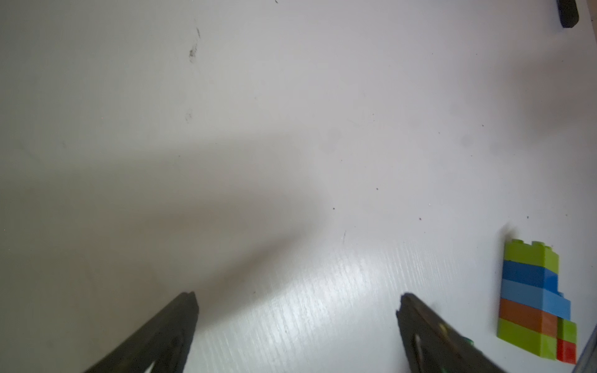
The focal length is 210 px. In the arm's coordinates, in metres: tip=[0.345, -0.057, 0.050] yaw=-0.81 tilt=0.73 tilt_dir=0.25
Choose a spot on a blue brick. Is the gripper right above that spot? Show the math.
Blue brick: pixel (525, 294)
Going straight down, the gripper lands at: (273, 281)
Gap right in the image: about 0.260 m
Gap up in the image: about -0.037 m
Image right, in the arm's axes = (cos(yaw), sin(yaw)) = (cos(-0.81), sin(-0.81)) = (0.689, -0.724)
Image up, in the arm's axes = (-sin(yaw), cos(yaw)) = (0.724, 0.689)
Move = gap right * image right + gap up * image up = 0.260 * (0.689, -0.724) + (-0.037) * (0.724, 0.689) = (0.152, -0.214) m
Target = tip + move = (0.345, -0.057) + (0.152, -0.214) = (0.497, -0.271) m
Length of the move = sqrt(0.152^2 + (-0.214)^2) = 0.262 m
Lined up (within 0.02 m)? 0.262 >= 0.02, so no
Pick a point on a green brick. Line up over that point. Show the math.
Green brick: pixel (535, 254)
Going straight down, the gripper lands at: (273, 281)
Gap right in the image: about 0.273 m
Gap up in the image: about 0.000 m
Image right, in the arm's axes = (cos(yaw), sin(yaw)) = (cos(-0.81), sin(-0.81)) = (0.689, -0.724)
Image up, in the arm's axes = (-sin(yaw), cos(yaw)) = (0.724, 0.689)
Move = gap right * image right + gap up * image up = 0.273 * (0.689, -0.724) + 0.000 * (0.724, 0.689) = (0.188, -0.198) m
Target = tip + move = (0.345, -0.057) + (0.188, -0.198) = (0.533, -0.255) m
Length of the move = sqrt(0.188^2 + (-0.198)^2) = 0.273 m
Lined up before the move (within 0.02 m)? 0.273 >= 0.02, so no
